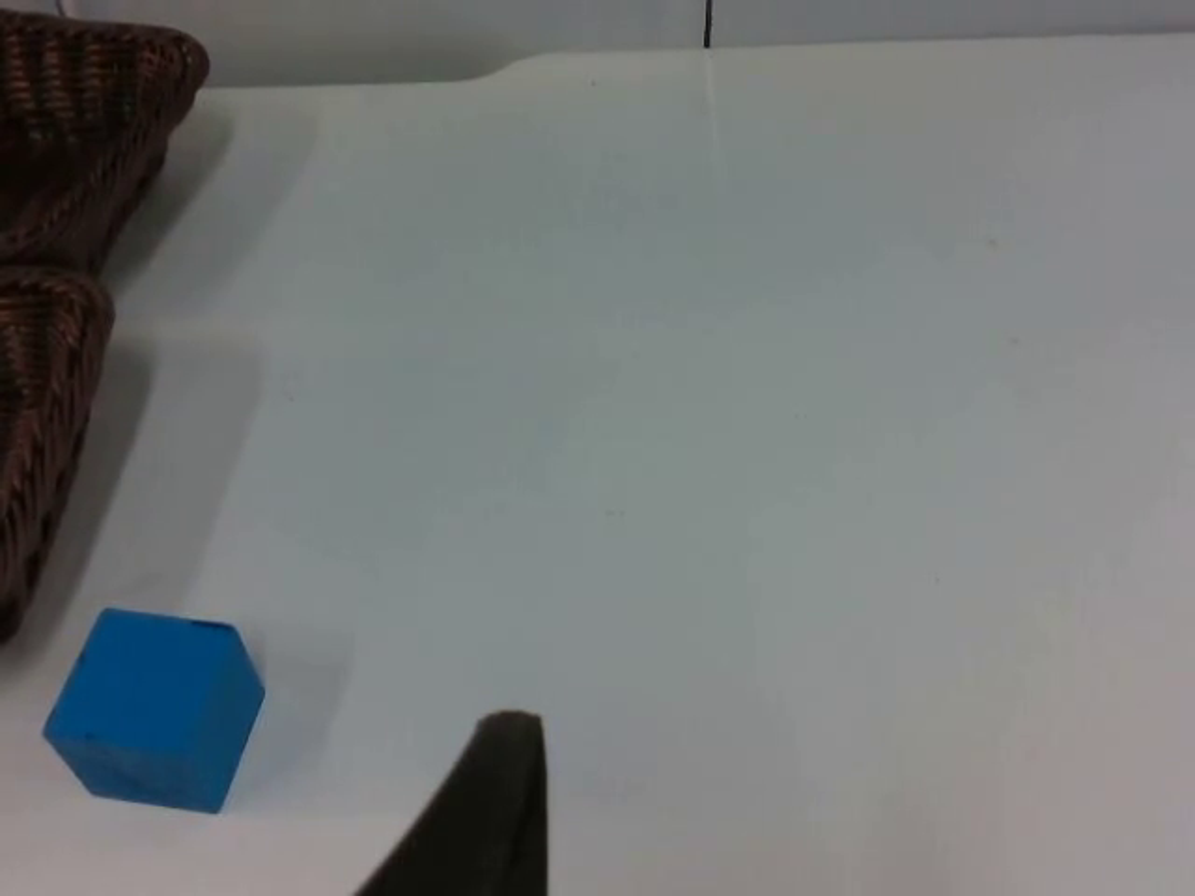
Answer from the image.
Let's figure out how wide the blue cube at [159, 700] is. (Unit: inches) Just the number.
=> 2.5
